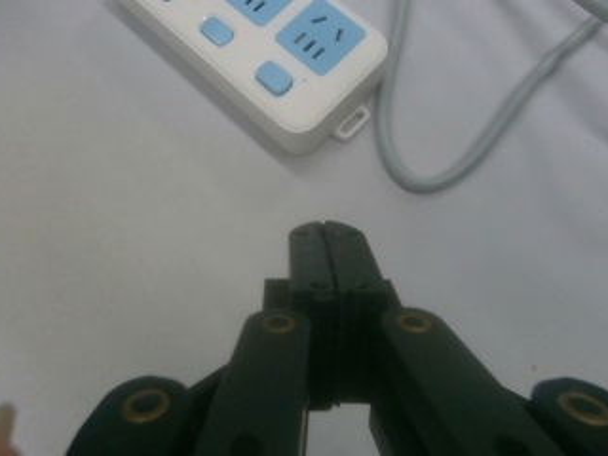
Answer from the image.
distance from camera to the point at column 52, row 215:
9 inches.
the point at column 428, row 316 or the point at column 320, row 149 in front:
The point at column 428, row 316.
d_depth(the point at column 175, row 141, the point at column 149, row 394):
7 inches.
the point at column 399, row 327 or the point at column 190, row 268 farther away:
The point at column 190, row 268.
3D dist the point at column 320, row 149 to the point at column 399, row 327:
6 inches.
